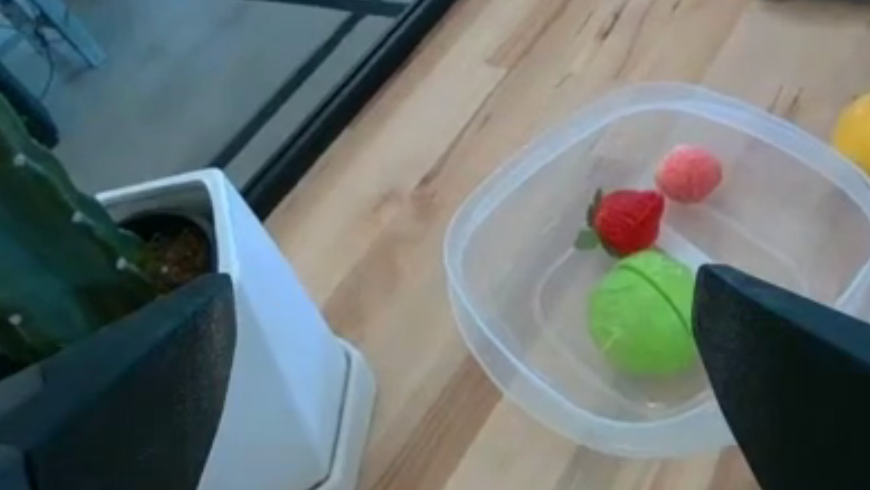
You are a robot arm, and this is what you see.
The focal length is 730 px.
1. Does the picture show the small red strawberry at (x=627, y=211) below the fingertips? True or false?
False.
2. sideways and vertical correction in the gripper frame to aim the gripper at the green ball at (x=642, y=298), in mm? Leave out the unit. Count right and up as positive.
[94, -97]
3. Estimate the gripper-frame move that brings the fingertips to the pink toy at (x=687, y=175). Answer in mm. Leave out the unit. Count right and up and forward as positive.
[138, -70, 248]
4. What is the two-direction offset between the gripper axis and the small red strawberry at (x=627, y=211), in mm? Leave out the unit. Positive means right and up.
[103, -82]
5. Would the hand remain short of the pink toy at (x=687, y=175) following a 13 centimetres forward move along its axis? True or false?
True.
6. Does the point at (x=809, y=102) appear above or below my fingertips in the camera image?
Above.
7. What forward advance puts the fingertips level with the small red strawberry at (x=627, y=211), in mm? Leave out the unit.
229
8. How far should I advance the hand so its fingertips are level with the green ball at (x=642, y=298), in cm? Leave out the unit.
17.1
